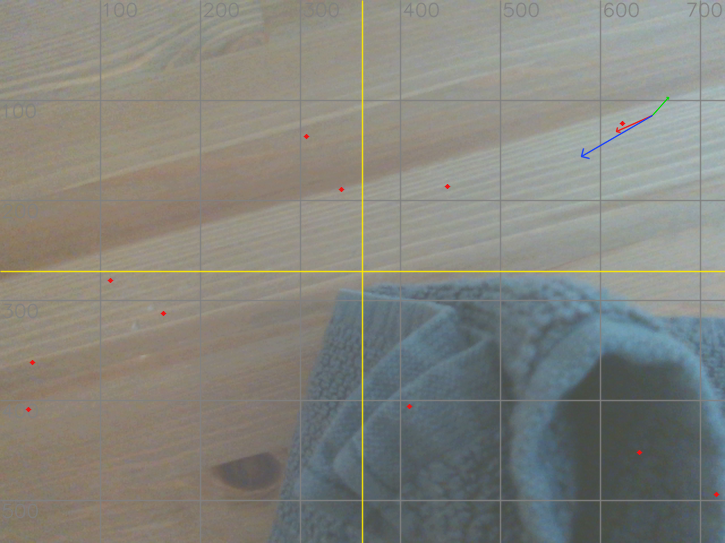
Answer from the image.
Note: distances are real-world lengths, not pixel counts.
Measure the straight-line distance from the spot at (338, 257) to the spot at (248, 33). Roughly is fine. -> Roughly 12 centimeters
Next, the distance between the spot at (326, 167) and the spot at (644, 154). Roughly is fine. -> Roughly 14 centimeters
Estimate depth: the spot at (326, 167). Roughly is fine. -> Roughly 31 centimeters
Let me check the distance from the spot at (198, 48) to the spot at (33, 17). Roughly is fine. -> Roughly 9 centimeters
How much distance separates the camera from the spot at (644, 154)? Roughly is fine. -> Roughly 30 centimeters
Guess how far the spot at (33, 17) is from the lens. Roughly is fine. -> Roughly 35 centimeters
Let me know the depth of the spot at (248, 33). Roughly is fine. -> Roughly 33 centimeters
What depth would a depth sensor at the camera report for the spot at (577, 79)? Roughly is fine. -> Roughly 31 centimeters
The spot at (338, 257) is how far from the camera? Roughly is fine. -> Roughly 30 centimeters
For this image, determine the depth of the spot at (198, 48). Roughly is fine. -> Roughly 33 centimeters
